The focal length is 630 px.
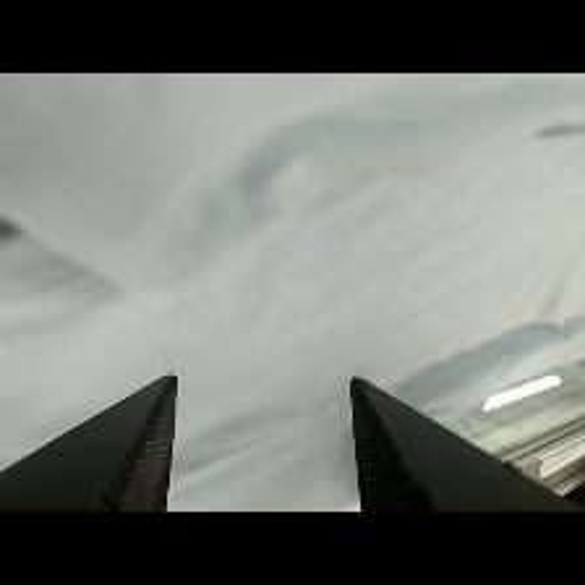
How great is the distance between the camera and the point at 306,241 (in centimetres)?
25.0

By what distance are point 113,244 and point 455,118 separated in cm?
13.9

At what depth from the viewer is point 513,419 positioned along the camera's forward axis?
482 mm

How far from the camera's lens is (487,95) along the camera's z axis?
0.242 metres

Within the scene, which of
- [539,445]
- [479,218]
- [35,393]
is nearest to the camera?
[35,393]

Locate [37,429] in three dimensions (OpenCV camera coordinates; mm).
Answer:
(-93, 50, 248)

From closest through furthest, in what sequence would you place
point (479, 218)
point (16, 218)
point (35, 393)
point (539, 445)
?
point (16, 218)
point (35, 393)
point (479, 218)
point (539, 445)

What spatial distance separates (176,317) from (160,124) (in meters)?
0.082

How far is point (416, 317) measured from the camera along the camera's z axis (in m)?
0.325

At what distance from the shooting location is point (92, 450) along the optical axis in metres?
0.078

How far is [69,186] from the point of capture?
7.37 inches

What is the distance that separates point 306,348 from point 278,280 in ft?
0.172

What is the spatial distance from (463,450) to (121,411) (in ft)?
0.159

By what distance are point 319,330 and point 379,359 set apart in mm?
57

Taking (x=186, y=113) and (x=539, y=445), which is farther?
(x=539, y=445)

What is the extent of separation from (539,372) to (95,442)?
425mm

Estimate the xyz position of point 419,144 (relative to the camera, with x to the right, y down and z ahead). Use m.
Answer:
(0.057, -0.061, 0.243)

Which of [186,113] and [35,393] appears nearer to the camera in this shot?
[186,113]

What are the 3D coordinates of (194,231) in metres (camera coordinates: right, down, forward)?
(-0.027, -0.025, 0.220)

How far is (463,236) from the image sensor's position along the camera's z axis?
29.8 centimetres

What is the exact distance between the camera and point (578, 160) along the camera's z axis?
30.0 cm

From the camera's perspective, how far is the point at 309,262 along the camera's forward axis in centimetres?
25.9
